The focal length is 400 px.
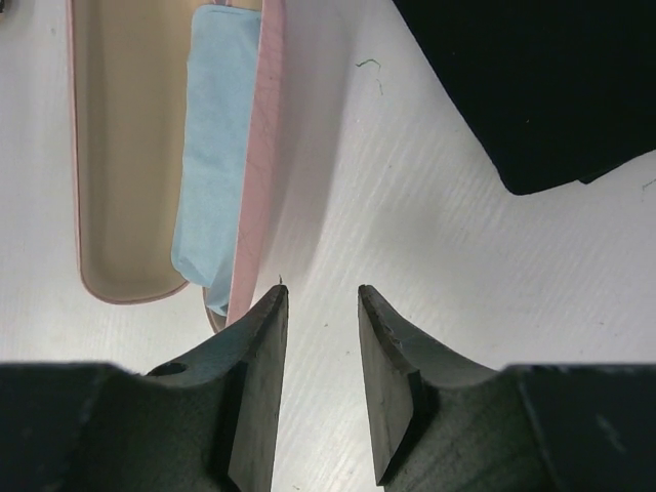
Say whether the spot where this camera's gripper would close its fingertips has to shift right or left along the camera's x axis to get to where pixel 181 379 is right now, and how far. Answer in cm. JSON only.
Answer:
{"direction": "left", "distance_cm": 2.3}

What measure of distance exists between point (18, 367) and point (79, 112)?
0.524 feet

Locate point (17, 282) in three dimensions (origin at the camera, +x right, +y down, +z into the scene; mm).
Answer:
(-210, 24, 268)

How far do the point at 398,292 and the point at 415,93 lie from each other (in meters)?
0.097

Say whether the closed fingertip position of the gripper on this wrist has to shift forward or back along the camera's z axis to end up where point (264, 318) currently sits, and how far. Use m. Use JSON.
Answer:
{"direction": "back", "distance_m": 0.042}

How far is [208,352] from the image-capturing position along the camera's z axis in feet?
0.280

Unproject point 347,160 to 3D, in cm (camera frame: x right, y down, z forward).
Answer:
(1.0, -4.2, 19.4)

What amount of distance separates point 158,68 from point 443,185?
5.62 inches

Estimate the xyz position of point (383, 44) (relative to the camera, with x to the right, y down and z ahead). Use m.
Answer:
(0.025, -0.089, 0.175)

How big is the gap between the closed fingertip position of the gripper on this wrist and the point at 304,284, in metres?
0.071

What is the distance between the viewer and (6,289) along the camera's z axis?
272 mm

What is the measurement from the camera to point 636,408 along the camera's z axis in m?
0.033

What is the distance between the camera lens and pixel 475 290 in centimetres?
20.0

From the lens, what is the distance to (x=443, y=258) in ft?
0.650

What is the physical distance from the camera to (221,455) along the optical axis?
0.062m

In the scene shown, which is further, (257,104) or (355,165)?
(355,165)

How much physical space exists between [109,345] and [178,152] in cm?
14.8

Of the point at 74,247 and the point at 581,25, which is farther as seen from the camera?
the point at 74,247

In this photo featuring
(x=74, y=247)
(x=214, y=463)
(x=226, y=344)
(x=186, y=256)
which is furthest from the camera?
(x=74, y=247)

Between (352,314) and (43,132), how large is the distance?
0.204 m

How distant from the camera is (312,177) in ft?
0.658

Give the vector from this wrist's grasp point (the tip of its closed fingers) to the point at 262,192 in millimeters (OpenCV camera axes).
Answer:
(-25, -39, 15)

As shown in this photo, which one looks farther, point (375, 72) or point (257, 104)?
point (375, 72)

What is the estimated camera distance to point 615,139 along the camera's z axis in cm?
14.9

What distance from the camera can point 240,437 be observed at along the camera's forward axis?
0.064m

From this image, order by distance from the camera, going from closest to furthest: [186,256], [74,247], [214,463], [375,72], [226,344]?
1. [214,463]
2. [226,344]
3. [375,72]
4. [186,256]
5. [74,247]

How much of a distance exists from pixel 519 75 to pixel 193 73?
14.3cm
